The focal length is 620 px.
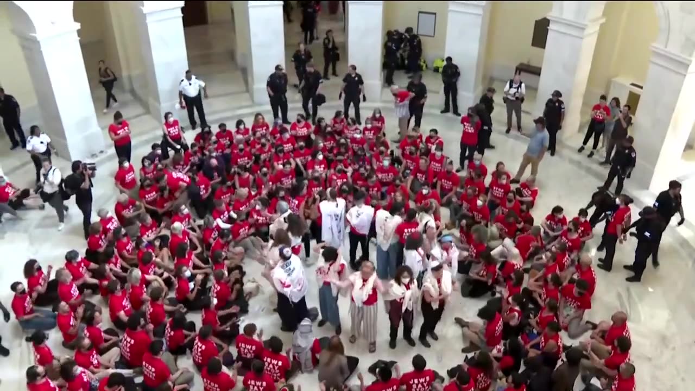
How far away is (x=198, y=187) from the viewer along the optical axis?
11148 millimetres

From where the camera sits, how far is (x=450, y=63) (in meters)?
14.7

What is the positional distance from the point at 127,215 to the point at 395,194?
4520 mm

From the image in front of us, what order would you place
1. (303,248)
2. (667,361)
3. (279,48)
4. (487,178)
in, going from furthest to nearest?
(279,48), (487,178), (303,248), (667,361)

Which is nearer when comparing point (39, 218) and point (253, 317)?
point (253, 317)

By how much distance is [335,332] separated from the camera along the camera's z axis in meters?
9.19

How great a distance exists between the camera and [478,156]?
10.9 metres

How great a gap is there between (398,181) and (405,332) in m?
2.86

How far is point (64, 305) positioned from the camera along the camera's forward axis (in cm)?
820

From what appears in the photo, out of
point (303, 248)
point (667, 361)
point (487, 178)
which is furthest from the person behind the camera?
point (487, 178)

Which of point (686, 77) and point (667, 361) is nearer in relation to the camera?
point (667, 361)

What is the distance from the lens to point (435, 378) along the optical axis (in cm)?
730

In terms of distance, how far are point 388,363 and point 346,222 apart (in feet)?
8.86

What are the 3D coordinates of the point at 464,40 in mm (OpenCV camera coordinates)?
(2808, -3721, 14773)

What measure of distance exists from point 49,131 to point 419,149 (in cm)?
818

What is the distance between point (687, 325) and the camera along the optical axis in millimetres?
9453

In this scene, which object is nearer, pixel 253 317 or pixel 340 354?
pixel 340 354

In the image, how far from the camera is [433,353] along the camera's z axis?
8.87m

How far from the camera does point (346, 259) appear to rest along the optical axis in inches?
420

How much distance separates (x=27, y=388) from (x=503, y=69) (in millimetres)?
13812

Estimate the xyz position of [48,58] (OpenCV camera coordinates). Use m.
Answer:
(-6.03, -2.75, 12.40)

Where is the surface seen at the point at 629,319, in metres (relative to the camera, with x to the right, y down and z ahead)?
(4.37, 1.92, 9.55)

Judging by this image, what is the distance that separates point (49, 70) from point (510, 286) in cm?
995
